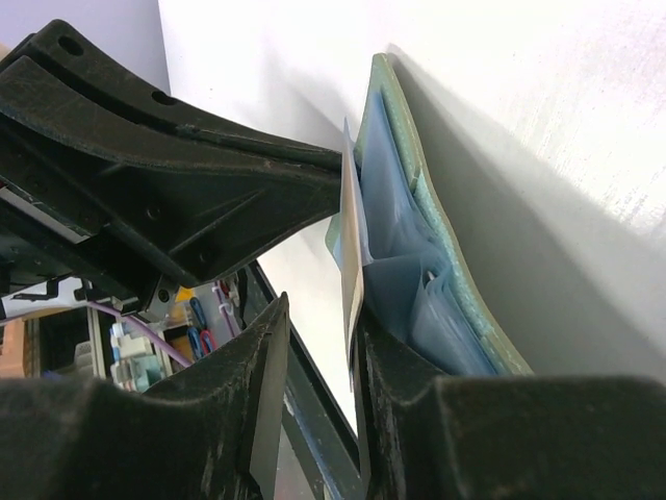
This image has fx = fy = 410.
From the viewpoint of this shot, is the point at 297,460 under 17 centimetres away?
[A] Yes
[B] No
=> [B] No
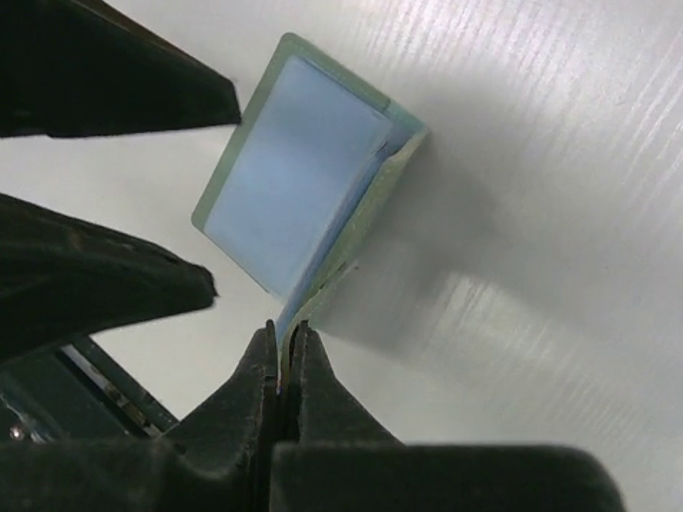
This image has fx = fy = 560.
From the viewpoint of this shot, is the point at 258,238 under 20 centimetres away?
[A] Yes
[B] No
=> [B] No
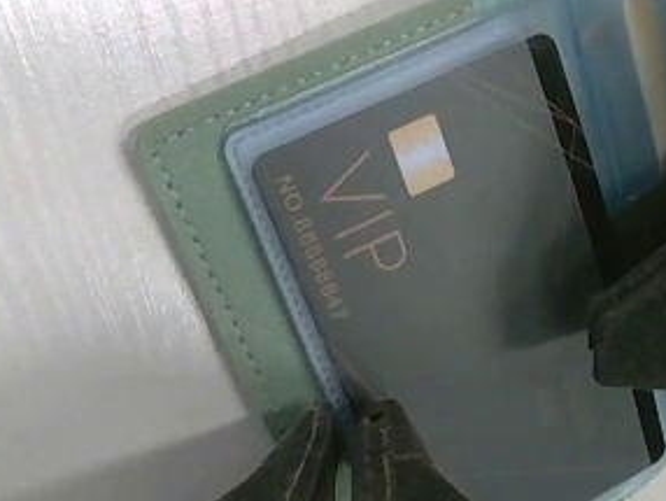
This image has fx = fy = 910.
From the viewpoint of this shot, is the point at 557,322 under 10 centimetres away?
[A] Yes
[B] No
=> [B] No
